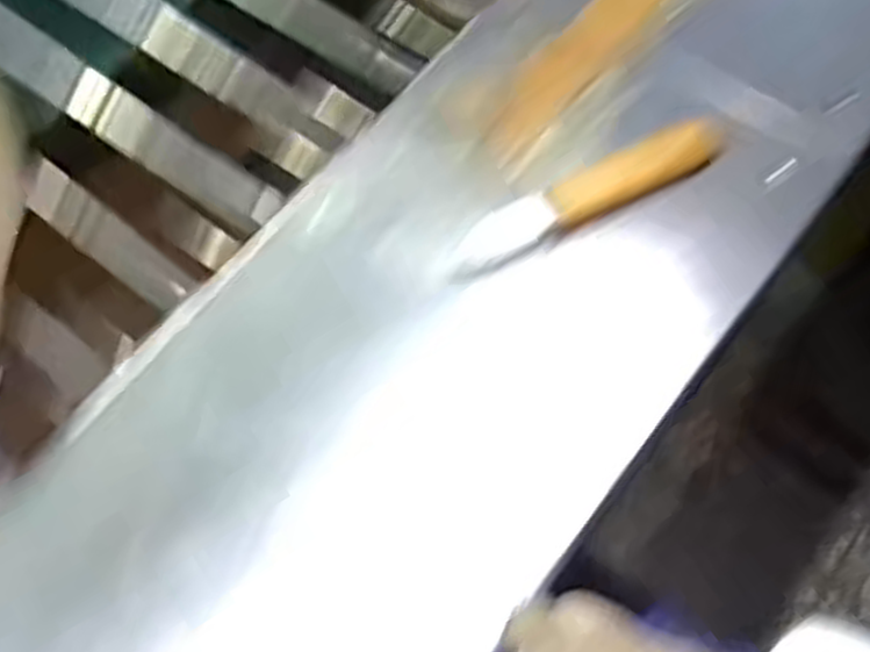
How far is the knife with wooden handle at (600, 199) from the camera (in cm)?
51.7
